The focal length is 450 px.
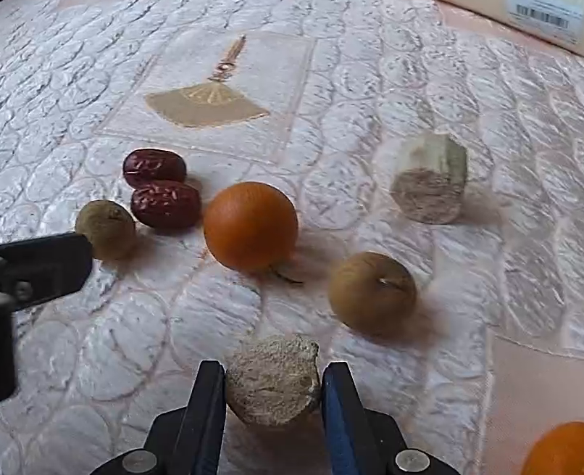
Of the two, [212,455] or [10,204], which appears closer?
[212,455]

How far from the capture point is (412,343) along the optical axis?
144 mm

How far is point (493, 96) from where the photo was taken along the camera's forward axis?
0.781 ft

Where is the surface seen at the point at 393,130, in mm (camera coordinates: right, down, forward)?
(51, -54, 217)

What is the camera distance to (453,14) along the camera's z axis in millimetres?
310

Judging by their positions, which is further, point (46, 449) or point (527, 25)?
point (527, 25)

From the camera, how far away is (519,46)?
282 mm

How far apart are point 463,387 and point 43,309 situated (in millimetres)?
157

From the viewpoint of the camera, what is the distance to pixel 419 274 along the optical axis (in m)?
0.16

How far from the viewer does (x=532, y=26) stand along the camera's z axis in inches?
10.99

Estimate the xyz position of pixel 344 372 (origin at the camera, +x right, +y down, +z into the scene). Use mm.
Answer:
(14, 35, 112)

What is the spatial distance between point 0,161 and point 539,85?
334 mm

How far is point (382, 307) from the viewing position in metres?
0.13

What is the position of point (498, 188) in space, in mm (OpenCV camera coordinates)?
(95, -23, 189)

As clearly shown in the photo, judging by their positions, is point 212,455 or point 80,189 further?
point 80,189

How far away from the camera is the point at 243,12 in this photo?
0.32 m

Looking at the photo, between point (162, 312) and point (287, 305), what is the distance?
0.04m

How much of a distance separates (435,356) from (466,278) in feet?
0.12

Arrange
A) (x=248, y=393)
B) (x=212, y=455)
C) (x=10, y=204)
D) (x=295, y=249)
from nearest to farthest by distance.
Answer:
1. (x=212, y=455)
2. (x=248, y=393)
3. (x=295, y=249)
4. (x=10, y=204)

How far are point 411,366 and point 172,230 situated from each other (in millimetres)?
106

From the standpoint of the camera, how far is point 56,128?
0.752 feet

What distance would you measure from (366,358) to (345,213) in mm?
63

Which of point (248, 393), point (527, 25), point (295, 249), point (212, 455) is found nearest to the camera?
point (212, 455)
